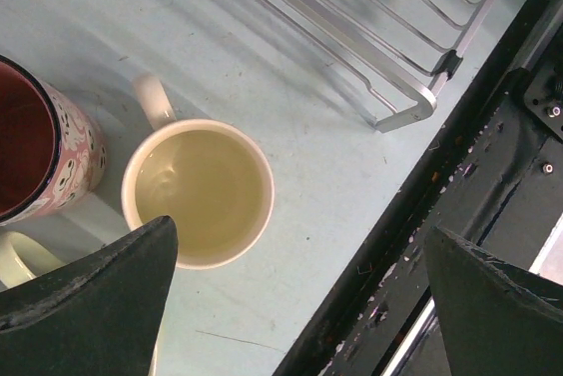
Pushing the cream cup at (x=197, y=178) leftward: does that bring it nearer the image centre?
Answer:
no
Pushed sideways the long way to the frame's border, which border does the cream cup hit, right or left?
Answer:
right
